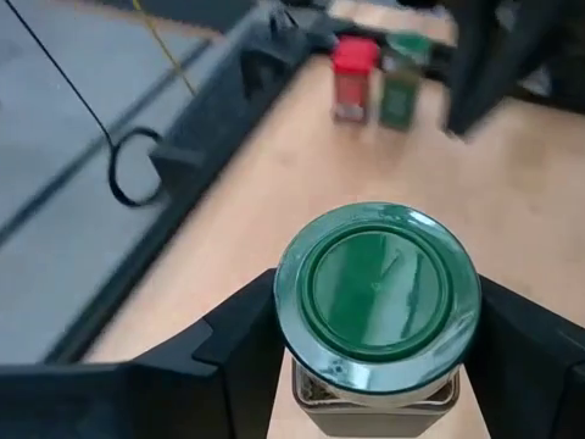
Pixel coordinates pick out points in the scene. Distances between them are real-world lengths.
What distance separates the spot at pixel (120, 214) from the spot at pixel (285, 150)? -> Around 121.2 cm.
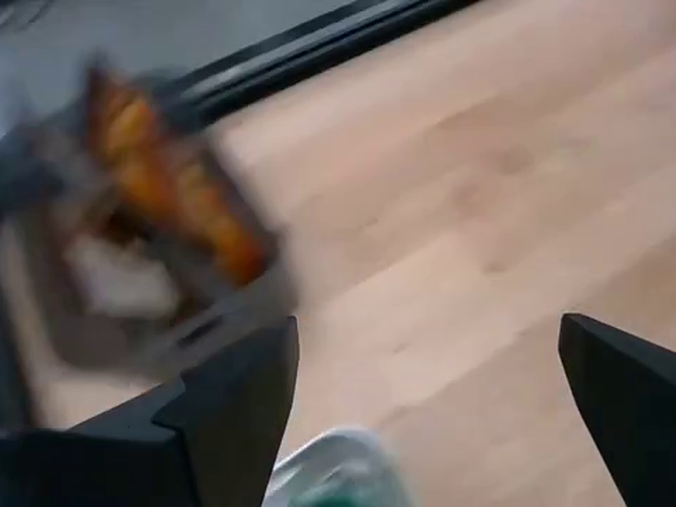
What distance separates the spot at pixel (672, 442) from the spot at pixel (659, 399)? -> Around 0.7 cm.
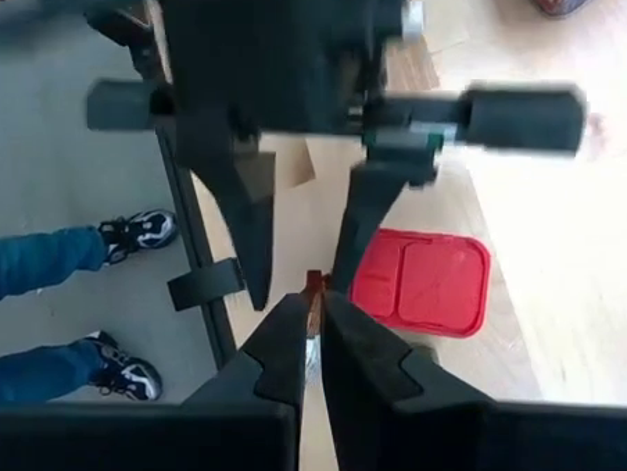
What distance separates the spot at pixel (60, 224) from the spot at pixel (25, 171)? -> Around 22.4 cm.
